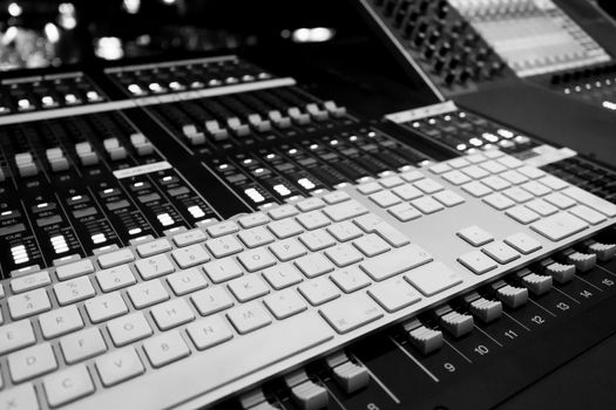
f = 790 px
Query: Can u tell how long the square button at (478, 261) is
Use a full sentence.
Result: The longest visible dimension of the square button at (478, 261) is 0.7 inches.
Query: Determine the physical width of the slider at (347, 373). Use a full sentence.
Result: The real-world width of the slider at (347, 373) is close to 0.4 inches.
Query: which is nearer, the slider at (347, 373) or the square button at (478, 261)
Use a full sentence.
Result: The slider at (347, 373) and the square button at (478, 261) differ in depth, and the closer of them is the slider.
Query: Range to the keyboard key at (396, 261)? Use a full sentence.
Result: The z-distance from the camera to the keyboard key at (396, 261) is 14.3 inches.
